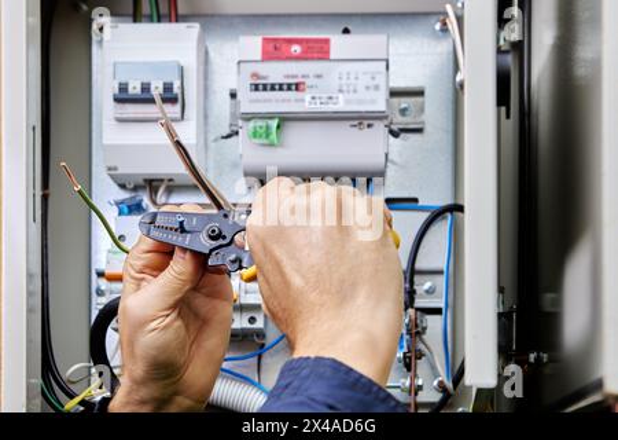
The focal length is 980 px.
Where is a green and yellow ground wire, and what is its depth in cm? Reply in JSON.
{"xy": [92, 206], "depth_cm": 73.6}
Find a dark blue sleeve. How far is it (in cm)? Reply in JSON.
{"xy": [327, 389], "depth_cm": 58.8}
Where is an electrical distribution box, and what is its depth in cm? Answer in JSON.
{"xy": [135, 102], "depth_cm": 83.6}
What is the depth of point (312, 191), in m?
0.641
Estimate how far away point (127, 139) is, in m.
0.840
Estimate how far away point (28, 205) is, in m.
0.701
